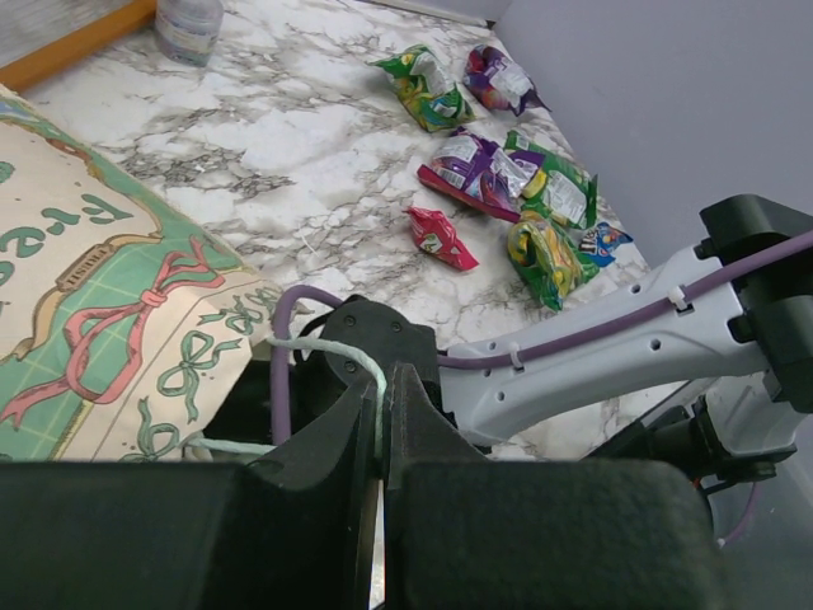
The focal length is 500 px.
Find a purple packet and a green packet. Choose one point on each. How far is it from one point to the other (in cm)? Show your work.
Purple packet: at (496, 79), depth ≈ 73.3 cm
Green packet: at (427, 92), depth ≈ 62.4 cm
Gap in the image plane ≈ 12.5 cm
Depth gap = 73.3 - 62.4 = 10.9 cm
Distance = √(gap in the image plane² + depth gap²) = √(12.5² + 10.9²) = 16.6 cm
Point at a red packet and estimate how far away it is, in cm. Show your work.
Location: (433, 231)
Edges: (414, 207), (457, 268)
Size in pixels = √((457 - 414)² + (268 - 207)²) = 75 px
Physical size ≈ 8.4 cm
Depth = focal length × physical size / size in pixels = 500 × 8.4 / 75 = 56.0 cm
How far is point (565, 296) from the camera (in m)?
0.65
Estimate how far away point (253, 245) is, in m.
0.44
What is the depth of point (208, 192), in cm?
44.6
